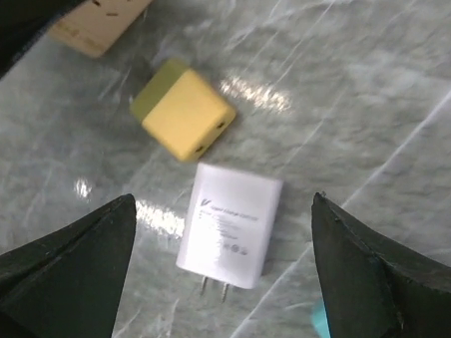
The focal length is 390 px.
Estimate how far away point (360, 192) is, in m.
0.21
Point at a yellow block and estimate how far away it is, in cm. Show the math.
Position in the image: (185, 112)
Edges: (148, 81), (215, 140)
Apparent span = √((215 - 148)² + (140 - 81)²) = 89 px
True span ≈ 4.9 cm
Depth = focal length × true span / apparent span = 390 × 4.9 / 89 = 21.5 cm
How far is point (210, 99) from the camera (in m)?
0.21
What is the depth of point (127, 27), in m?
0.24
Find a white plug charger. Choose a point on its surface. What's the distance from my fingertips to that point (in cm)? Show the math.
Where the fingertips would meet: pixel (220, 206), depth ≈ 14.9 cm
White plug charger: pixel (229, 224), depth ≈ 20.3 cm
Ahead = object depth - fingertip depth = 20.3 - 14.9 = 5.4 cm
Right of the fingertips ≈ 0.3 cm
Down from the fingertips ≈ 1.6 cm
Distance = √(ahead² + right² + down²) = √(5.4² + 0.3² + 1.6²) = 5.6 cm
